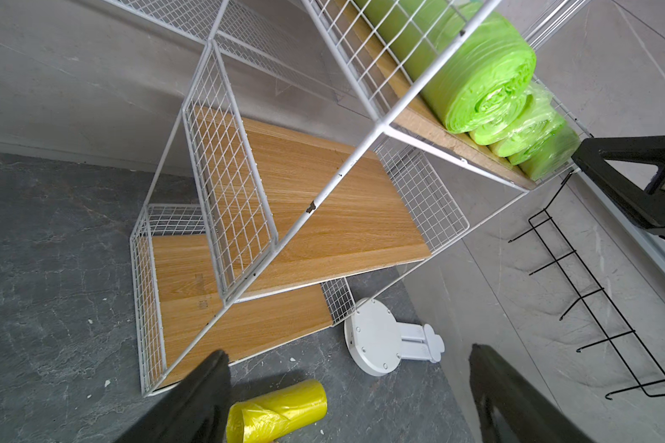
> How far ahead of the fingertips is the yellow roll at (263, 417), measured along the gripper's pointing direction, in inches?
5.4
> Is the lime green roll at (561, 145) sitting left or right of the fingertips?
right
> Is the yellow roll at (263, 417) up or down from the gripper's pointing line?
down
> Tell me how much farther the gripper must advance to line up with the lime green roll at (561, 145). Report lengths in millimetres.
208
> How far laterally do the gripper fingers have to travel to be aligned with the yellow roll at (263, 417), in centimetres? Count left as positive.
+10.7
